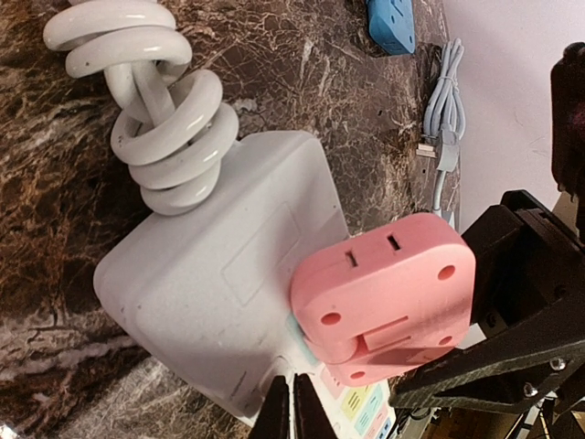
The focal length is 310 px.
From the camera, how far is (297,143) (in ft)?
0.294

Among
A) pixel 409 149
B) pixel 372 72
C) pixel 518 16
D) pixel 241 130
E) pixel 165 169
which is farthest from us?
pixel 518 16

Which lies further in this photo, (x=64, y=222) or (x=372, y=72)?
(x=372, y=72)

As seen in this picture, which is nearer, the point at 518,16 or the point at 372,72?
the point at 372,72

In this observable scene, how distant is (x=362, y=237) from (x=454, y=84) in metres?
0.297

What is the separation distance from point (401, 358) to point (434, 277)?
0.038m

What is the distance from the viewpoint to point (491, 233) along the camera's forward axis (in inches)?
4.35

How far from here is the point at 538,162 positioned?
41.2 centimetres

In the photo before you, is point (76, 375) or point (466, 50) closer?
point (76, 375)

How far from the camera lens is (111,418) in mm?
81

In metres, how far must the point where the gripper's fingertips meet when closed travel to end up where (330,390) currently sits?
0.047

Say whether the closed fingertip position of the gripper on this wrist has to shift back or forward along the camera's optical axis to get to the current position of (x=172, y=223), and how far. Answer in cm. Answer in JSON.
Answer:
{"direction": "back", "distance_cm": 1.9}

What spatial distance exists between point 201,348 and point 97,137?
0.203ft

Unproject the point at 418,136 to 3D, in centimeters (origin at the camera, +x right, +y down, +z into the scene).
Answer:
(12.3, -7.7, 26.4)

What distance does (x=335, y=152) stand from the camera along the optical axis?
16.0 centimetres

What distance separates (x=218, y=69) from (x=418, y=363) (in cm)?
12.9

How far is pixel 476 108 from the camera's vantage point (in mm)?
442

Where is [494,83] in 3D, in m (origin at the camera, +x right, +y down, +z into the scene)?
(0.346, -0.226, 0.404)

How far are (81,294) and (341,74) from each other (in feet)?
0.516

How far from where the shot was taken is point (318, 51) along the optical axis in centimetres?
14.0

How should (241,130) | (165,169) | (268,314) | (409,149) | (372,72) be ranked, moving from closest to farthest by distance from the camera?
(165,169)
(268,314)
(241,130)
(372,72)
(409,149)

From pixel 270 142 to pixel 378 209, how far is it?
138mm

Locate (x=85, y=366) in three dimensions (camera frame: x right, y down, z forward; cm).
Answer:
(-6.0, 4.4, 7.5)

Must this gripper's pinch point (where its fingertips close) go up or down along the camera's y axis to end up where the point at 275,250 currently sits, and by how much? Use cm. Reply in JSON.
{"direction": "up", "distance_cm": 4.6}

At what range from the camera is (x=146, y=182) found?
0.067 meters

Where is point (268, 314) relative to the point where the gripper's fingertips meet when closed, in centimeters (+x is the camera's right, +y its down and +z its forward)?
(-0.7, -2.7, -0.4)

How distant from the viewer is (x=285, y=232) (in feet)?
0.293
